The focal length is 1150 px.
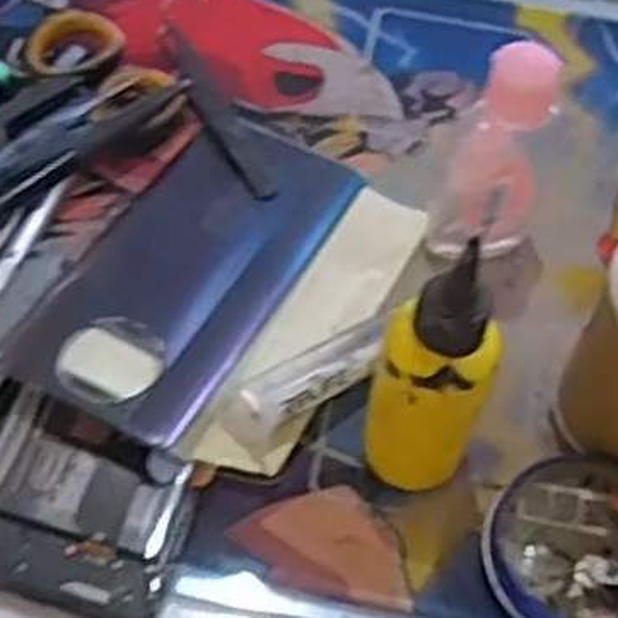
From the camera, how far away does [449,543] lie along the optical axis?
39.6cm

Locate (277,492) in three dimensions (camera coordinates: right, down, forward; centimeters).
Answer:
(-1.1, 6.3, 40.3)

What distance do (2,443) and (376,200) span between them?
6.86 inches

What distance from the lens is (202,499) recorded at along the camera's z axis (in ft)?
1.289

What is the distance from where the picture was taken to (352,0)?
53.2 cm

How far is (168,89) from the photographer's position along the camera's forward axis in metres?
0.478

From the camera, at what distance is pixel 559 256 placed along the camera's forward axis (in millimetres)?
463

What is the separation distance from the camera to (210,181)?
463 mm

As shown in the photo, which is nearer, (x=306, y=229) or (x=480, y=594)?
(x=480, y=594)

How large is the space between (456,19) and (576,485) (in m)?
0.228

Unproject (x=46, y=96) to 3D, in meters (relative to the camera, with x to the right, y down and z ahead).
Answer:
(-0.107, -0.086, 0.464)

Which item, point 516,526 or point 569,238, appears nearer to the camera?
point 516,526

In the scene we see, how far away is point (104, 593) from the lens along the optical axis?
373 mm

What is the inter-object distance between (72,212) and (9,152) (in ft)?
0.119

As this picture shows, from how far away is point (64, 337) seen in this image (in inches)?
15.98

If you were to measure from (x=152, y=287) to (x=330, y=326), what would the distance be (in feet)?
0.225

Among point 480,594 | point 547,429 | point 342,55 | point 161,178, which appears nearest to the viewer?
point 480,594

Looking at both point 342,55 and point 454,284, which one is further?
point 342,55

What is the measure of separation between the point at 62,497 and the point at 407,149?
0.207 m

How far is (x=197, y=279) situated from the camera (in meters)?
0.432

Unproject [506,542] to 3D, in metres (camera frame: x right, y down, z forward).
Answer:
(0.065, 0.077, 0.388)

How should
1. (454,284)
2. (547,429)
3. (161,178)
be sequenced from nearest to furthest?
(454,284) → (547,429) → (161,178)

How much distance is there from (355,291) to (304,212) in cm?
4.0
